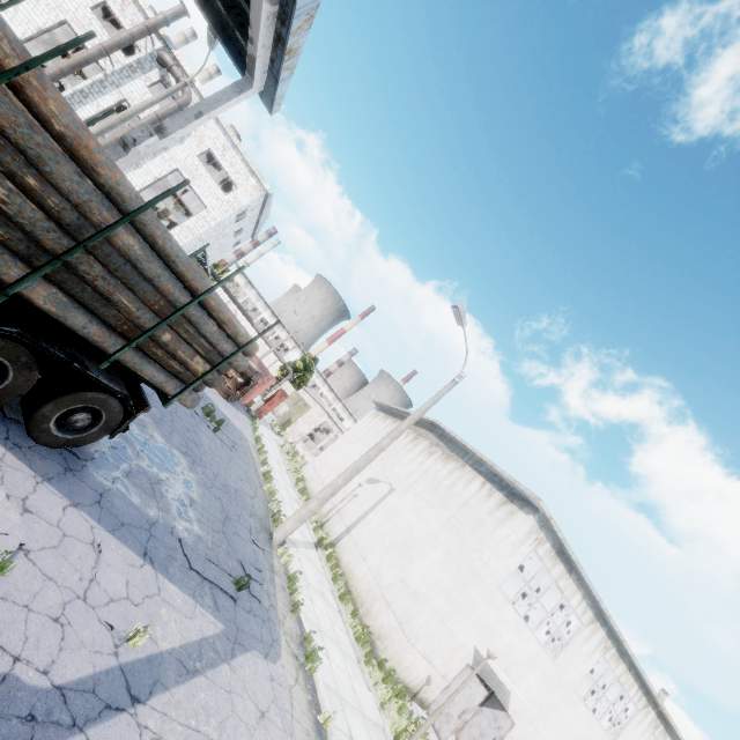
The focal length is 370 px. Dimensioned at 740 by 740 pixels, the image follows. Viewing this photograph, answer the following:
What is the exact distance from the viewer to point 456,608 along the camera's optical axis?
1341 cm

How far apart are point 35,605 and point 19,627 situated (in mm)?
316

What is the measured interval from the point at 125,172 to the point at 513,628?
32307 mm

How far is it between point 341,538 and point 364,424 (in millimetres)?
9928

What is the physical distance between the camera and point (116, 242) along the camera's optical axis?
4.63 meters

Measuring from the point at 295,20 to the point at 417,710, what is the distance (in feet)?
65.4

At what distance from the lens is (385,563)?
16109 millimetres

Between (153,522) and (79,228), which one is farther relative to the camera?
(153,522)

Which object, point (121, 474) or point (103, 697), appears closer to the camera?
point (103, 697)

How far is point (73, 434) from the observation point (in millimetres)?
6195

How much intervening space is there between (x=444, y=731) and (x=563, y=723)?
8.19 meters

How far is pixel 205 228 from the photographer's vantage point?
25484 mm

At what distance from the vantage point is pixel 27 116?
11.6 ft

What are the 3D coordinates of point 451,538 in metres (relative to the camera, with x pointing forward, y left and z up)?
(15.24, -3.36, -6.93)

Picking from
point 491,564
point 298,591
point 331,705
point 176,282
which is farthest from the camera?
point 491,564

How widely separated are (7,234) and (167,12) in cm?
2791

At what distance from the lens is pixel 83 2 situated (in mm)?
21562

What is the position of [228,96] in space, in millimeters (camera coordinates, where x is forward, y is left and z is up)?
(9250, 3541, 6836)

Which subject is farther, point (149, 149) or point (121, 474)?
point (149, 149)

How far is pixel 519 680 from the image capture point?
15.2m

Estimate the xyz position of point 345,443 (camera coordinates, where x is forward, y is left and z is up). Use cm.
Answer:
(2722, 183, -540)

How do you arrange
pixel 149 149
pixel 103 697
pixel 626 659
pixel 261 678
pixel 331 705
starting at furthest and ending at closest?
pixel 626 659 → pixel 149 149 → pixel 331 705 → pixel 261 678 → pixel 103 697

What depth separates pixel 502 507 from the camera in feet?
49.4
